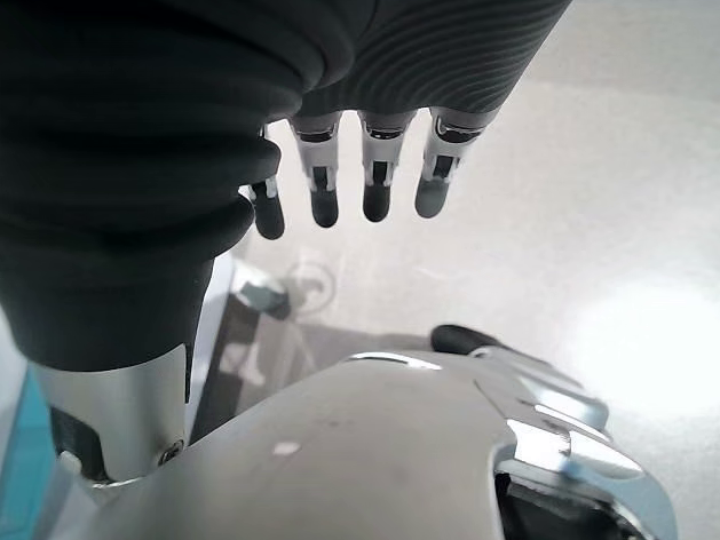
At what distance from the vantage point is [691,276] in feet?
1.583

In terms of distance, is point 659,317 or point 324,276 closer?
point 659,317

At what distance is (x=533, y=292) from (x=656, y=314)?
0.503 feet

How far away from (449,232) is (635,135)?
0.957 feet

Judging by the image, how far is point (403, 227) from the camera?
24.91 inches

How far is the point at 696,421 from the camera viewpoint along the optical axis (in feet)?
1.549

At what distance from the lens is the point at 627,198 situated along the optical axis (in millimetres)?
515

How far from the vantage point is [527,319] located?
0.551m

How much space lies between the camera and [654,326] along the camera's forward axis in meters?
0.495

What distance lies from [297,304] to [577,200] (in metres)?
0.505

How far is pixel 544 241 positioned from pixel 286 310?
1.534 ft

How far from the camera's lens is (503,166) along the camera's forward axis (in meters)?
0.577

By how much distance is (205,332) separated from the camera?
0.564 m

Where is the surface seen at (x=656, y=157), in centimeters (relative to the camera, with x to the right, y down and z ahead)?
(41.9, -15.9, 50.7)

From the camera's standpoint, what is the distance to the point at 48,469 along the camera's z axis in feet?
1.283

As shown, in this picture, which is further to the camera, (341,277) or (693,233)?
(341,277)

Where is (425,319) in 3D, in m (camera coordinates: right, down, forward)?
(0.112, 0.086, 0.606)

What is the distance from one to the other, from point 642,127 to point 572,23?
0.654ft

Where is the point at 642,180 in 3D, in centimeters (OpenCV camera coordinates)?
(40.2, -12.8, 51.1)

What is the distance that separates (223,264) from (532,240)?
488mm
